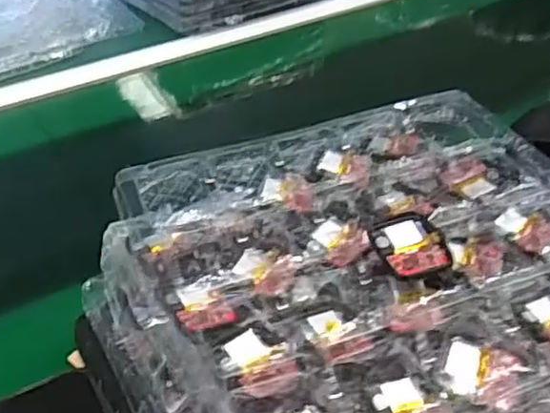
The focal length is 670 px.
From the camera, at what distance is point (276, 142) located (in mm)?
463

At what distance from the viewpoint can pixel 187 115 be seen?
39.04 inches

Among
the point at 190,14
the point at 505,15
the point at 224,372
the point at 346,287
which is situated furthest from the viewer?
the point at 505,15

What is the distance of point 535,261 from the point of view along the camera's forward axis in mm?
383

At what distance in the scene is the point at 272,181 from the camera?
0.445m

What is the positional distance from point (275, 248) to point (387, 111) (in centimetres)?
16.5

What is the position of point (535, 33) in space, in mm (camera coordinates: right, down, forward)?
(537, -358, 1393)

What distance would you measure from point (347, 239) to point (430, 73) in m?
1.163

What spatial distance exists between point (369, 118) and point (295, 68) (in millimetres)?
565

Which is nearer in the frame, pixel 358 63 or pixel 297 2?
pixel 297 2

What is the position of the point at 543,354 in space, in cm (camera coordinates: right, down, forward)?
(12.7, 6.9, 33.0)

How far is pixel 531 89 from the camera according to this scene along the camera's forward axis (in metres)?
1.472

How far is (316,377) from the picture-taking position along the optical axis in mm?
323

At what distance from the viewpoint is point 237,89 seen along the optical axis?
99.9 centimetres

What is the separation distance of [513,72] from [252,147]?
3.810ft

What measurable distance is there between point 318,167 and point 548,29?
3.624 ft

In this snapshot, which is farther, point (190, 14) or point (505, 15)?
point (505, 15)

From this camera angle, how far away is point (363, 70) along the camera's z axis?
4.927ft

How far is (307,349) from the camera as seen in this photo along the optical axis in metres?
0.335

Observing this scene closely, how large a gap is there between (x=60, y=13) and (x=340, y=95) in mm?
809

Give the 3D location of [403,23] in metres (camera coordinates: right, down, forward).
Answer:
(0.224, -0.319, 1.159)

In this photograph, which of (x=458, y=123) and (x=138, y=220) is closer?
(x=138, y=220)

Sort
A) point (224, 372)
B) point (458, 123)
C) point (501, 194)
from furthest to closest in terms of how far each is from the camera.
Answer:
point (458, 123) → point (501, 194) → point (224, 372)
